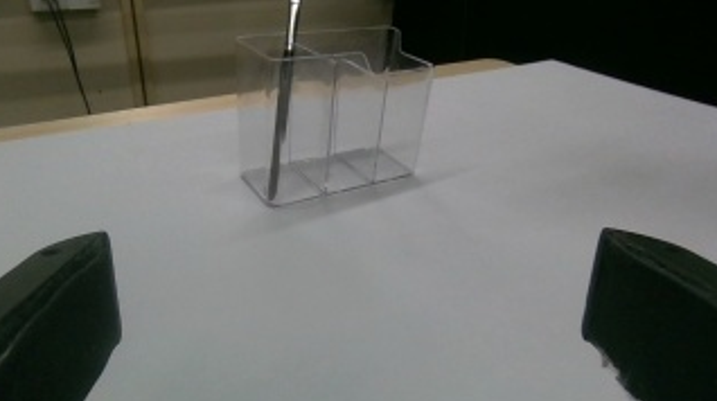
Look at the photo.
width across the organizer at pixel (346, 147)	131 millimeters
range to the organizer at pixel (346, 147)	334 millimeters
